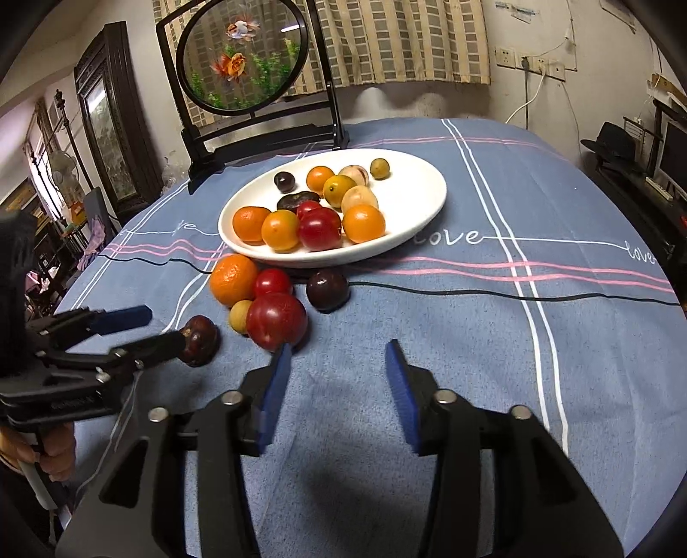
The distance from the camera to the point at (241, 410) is 7.1 cm.
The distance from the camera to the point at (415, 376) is 9.0 cm.
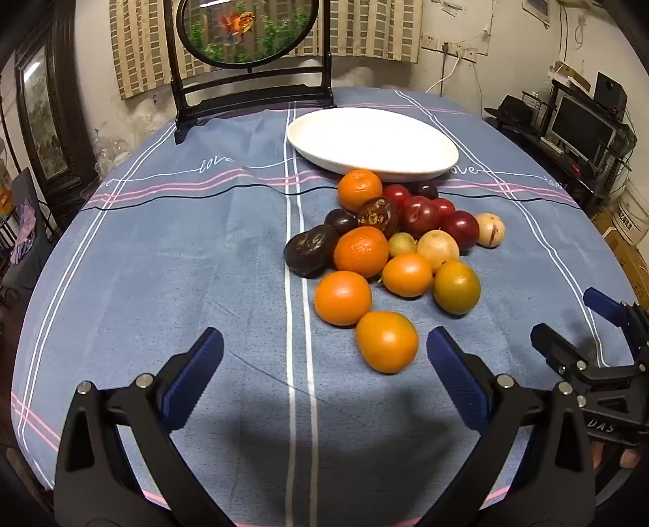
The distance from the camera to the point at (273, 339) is 16.5 cm.
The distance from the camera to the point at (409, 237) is 20.1 cm.
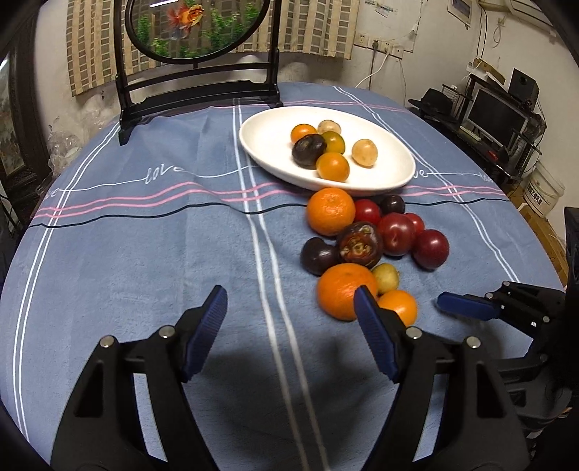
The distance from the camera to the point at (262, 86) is 42.1 cm.
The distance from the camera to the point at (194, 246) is 18.7 cm.
